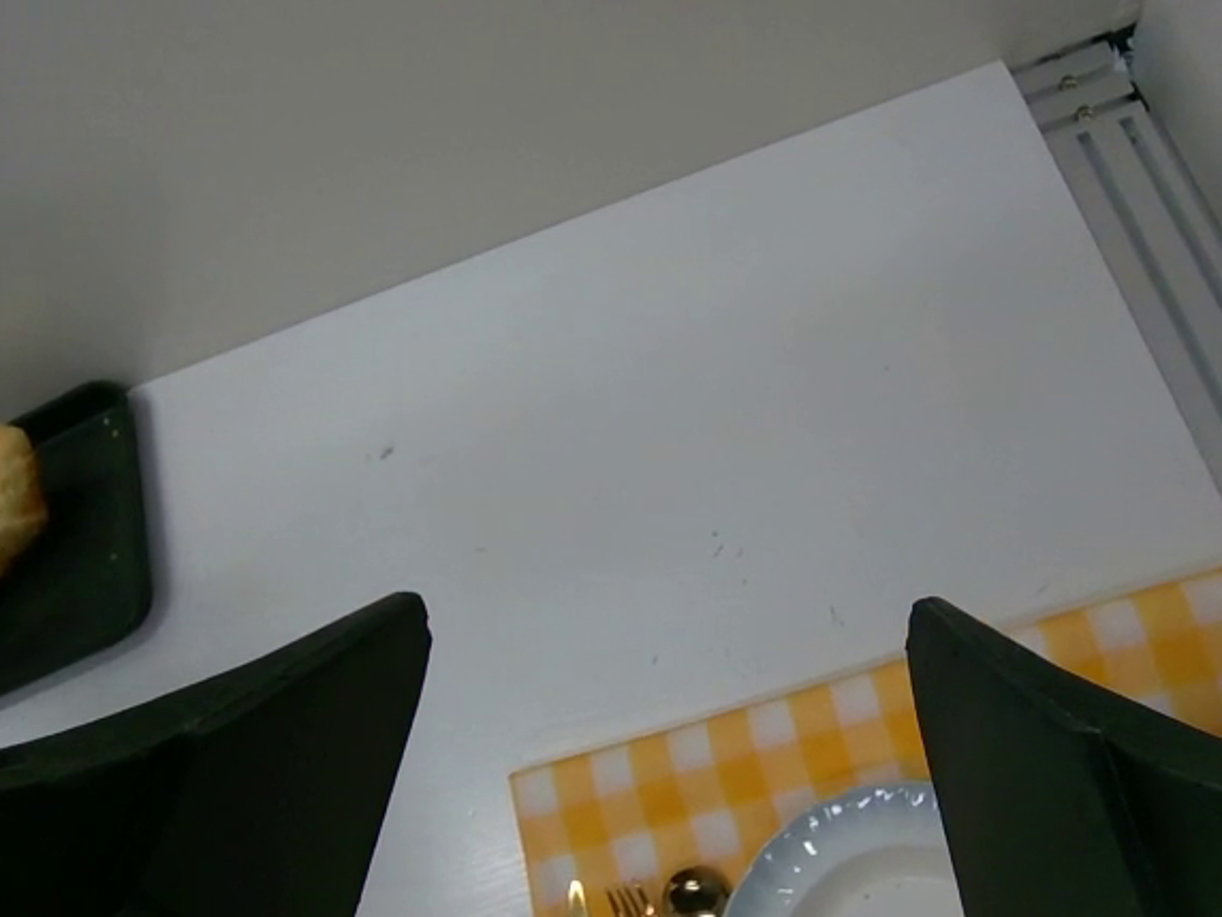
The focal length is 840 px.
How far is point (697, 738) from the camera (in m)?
0.49
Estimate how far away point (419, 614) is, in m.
0.15
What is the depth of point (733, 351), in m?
0.59
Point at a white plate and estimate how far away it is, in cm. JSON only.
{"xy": [844, 907], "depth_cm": 45.2}
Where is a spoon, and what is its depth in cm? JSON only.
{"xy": [699, 892], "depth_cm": 46.8}
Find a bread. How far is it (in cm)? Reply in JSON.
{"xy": [20, 503], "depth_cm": 65.7}
